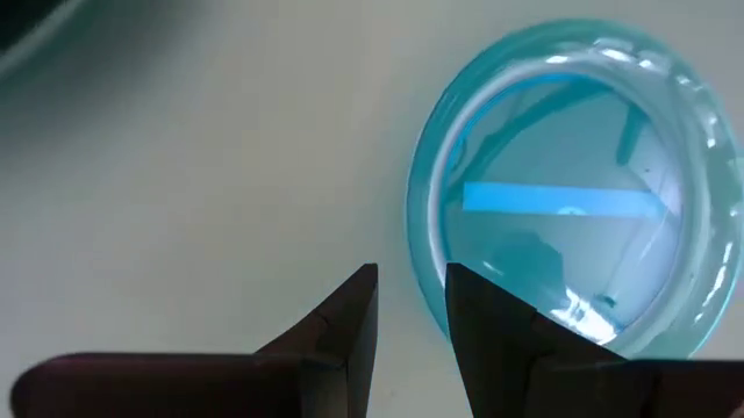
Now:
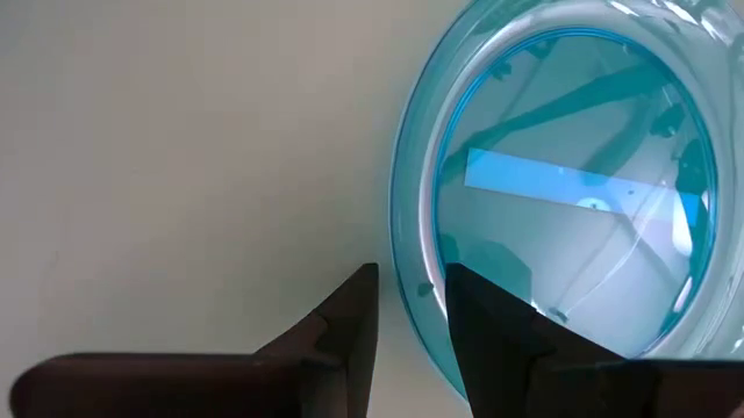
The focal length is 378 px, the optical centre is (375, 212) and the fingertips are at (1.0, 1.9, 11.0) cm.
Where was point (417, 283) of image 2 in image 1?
[430, 279]
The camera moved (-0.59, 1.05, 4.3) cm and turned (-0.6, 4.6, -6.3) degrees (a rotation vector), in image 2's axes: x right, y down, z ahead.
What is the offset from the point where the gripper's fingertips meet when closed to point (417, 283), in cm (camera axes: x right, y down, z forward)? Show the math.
In image 1: (430, 279)
Lens distortion: small
Without the rotation = (430, 279) rotated by (0.6, -4.6, 6.3) degrees = (392, 278)
Shift in x = 392 - 417 = -25 px
Pixels from centre = 392 - 375 = 17 px
Depth = (focal length · move right - pixels from centre · move ahead) / shift = (378 · (-0.59) - 17 · 4.3) / (-25) = (-223.02 - 73.1) / (-25) = -296.12 / (-25) = 11.8 cm
Right of the camera = (x - centre x) · depth / focal length = (417 - 375) · 11.8 / 378 = 1.3 cm
Down from the camera = (y - centre y) · depth / focal length = (283 - 212) · 11.8 / 378 = 2.2 cm
From the fingertips = (right, down, depth) - fingertips = (1.3, 2.2, 11.8) - (1.0, 1.9, 11.0) = (0.3, 0.3, 0.8) cm
Is that point where the fingertips would close? maybe
